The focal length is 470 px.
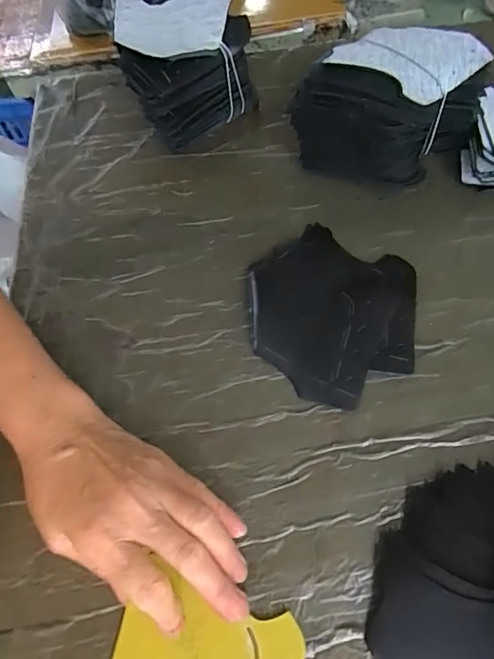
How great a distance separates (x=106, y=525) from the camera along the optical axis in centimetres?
26.8

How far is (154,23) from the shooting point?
40.6cm

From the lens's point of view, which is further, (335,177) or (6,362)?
(335,177)

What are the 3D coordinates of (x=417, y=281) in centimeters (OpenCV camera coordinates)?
(14.2, -4.0, 38.2)

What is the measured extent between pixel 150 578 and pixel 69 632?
7.7 cm

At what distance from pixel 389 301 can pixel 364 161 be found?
0.132m

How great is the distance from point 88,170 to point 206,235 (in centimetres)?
14.3

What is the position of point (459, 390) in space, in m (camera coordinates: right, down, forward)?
(0.155, 0.044, 0.341)

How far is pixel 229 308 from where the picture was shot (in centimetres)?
38.6

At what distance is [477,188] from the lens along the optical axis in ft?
1.366

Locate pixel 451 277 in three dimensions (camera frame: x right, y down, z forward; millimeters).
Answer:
(171, -43, 382)

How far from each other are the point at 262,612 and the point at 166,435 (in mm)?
124

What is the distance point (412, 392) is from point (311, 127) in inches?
9.51

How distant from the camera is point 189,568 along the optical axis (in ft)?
0.889

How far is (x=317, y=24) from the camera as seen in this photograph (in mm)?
556

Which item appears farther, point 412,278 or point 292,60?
point 292,60

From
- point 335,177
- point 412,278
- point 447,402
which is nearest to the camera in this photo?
point 447,402

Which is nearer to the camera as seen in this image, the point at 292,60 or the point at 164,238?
the point at 164,238

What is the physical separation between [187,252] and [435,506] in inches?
10.65

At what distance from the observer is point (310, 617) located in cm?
29.1

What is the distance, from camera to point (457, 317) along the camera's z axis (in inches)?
14.42

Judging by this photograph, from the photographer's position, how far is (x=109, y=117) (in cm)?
49.0

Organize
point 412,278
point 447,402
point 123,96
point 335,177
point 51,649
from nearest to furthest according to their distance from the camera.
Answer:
point 51,649 < point 447,402 < point 412,278 < point 335,177 < point 123,96
